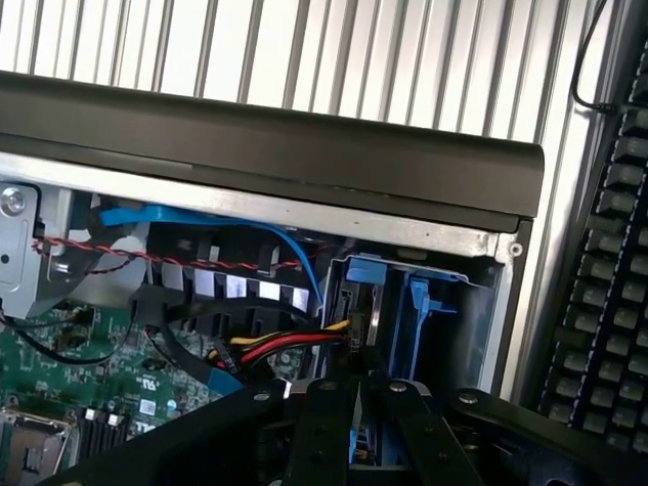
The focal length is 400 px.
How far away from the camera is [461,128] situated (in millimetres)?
327

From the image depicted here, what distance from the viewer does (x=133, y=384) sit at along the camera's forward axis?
0.339 m

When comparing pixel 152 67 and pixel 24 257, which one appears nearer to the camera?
pixel 24 257

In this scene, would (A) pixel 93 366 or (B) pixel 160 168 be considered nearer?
(B) pixel 160 168

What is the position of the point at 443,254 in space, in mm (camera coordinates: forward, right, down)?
(169, 50, 5)

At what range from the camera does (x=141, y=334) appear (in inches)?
13.29

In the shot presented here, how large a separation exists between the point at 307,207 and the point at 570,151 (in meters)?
0.257

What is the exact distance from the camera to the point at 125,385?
340mm

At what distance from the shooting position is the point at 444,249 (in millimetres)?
158

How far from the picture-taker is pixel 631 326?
0.909 ft

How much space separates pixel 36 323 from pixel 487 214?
37.5 cm

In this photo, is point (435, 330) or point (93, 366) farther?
point (93, 366)

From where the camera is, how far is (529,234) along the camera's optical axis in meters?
0.154

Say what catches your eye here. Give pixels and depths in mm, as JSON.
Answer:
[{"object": "motherboard", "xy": [89, 377], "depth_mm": 344}]

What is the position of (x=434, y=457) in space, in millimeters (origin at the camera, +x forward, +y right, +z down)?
(70, 19, 38)

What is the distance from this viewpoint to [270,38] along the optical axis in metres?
0.342

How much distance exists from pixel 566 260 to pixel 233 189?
0.879ft

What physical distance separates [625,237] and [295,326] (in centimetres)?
23.9
